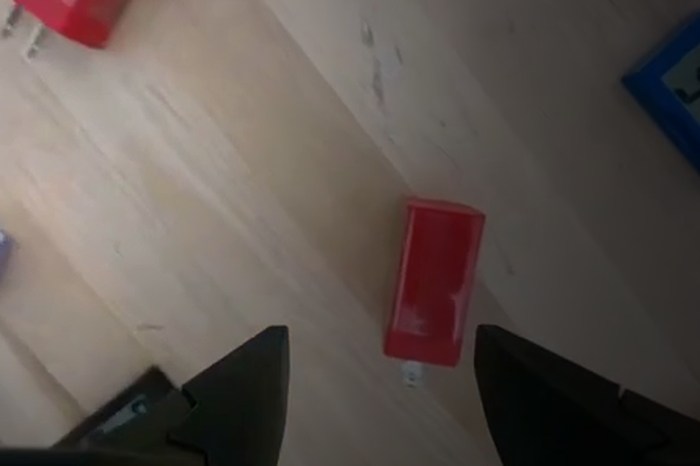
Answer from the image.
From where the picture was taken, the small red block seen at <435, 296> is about 17.9 cm away.
